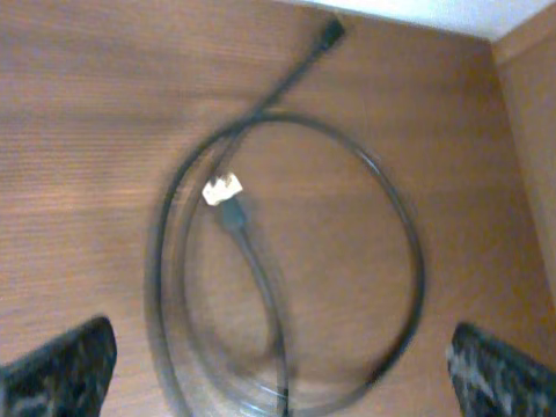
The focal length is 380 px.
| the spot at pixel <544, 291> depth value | 12.8 inches |
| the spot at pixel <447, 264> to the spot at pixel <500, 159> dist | 5.0 inches |
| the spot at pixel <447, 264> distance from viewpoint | 11.5 inches |
